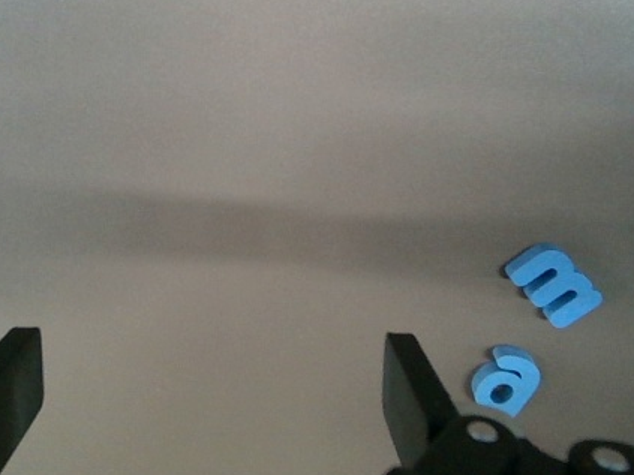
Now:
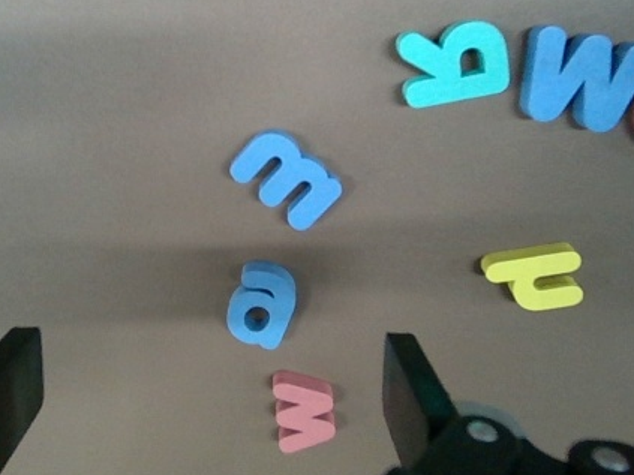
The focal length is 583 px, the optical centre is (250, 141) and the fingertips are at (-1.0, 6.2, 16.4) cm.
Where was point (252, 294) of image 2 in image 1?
[503, 373]
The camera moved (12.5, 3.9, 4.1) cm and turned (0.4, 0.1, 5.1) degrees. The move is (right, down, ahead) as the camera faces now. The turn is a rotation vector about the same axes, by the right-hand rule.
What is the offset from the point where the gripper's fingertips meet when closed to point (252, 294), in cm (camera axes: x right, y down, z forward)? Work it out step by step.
Same point in image 1: (503, 373)
Lens distortion: small
With the camera's turn undone = (503, 373) rotated by (-0.4, -0.1, -5.1) degrees = (522, 354)
Disparity in x = 522 - 252 = 270 px
Pixels from centre = 522 - 250 = 272 px
Depth = (focal length × move right - pixels from centre × move ahead) / disparity = (583 × 12.5 - 272 × 4.1) / 270 = (7287.5 - 1115.2) / 270 = 6172.3 / 270 = 22.9 cm
Right of the camera = (x - centre x) × depth / focal length = (252 - 250) × 22.9 / 583 = 0.1 cm
Down from the camera = (y - centre y) × depth / focal length = (294 - 141) × 22.9 / 583 = 6.0 cm
Offset = (right, down, depth) - fingertips = (0.1, 6.0, 22.9) - (-1.0, 6.2, 16.4) = (1.1, -0.2, 6.5) cm
Would the fingertips close on that exact spot? no
